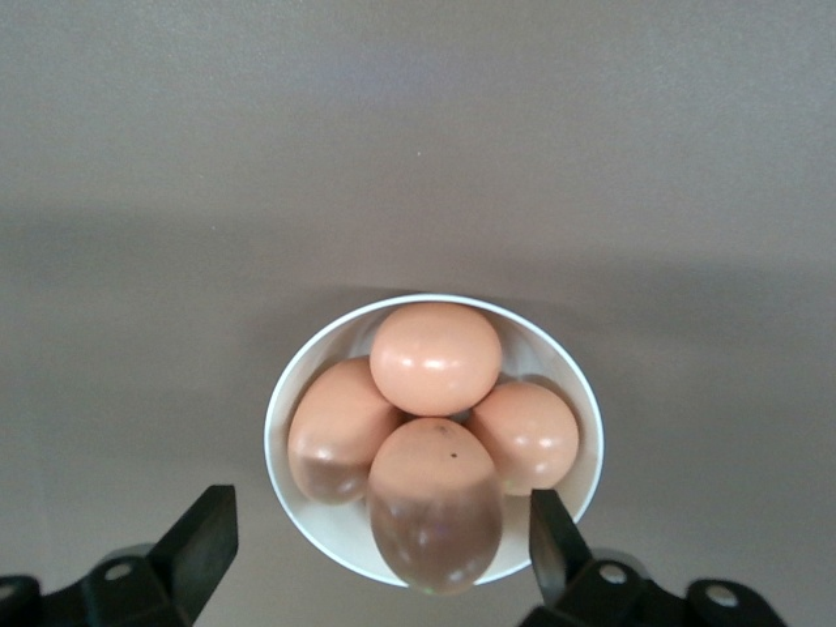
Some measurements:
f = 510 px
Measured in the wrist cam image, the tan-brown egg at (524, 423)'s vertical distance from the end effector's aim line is 2 centimetres up.
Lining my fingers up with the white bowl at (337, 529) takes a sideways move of 2 centimetres to the left.
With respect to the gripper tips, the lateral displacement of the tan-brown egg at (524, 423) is 5 centimetres to the right.
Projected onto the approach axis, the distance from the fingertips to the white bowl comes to 3 centimetres.
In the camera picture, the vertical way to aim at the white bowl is down.
